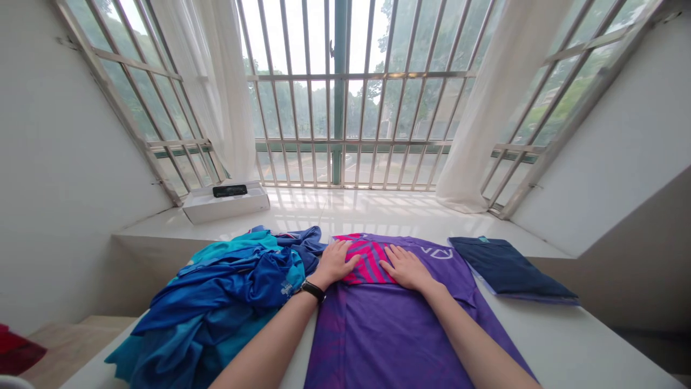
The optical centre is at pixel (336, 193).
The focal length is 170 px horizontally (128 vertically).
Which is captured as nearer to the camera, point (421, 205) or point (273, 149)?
point (421, 205)

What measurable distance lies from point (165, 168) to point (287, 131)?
713 millimetres

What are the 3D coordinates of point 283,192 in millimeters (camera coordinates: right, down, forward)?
(-413, -14, 1298)

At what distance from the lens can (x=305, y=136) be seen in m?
1.055

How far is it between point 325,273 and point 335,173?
0.926m

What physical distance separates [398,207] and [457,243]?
0.459 meters

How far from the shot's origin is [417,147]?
41.58 inches

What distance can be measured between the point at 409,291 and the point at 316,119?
1.212 metres

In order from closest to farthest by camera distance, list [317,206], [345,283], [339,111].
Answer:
[345,283], [339,111], [317,206]

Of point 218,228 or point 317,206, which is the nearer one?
point 218,228

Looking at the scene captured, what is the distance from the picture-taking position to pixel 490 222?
0.865 meters

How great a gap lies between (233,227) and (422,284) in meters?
0.908

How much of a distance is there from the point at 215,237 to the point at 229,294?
719mm

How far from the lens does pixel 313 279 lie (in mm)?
367

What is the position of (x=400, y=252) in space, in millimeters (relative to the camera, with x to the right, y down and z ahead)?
(191, 230, 495)

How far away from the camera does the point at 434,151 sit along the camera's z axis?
3.447 ft

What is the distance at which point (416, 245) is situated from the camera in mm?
538

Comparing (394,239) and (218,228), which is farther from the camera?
(218,228)

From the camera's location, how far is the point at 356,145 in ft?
3.470

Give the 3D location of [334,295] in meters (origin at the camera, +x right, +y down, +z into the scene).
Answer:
(-0.003, 0.301, 0.375)

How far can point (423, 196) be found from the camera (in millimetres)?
1103

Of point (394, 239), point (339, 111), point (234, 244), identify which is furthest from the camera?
point (339, 111)

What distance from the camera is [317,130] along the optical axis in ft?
3.732
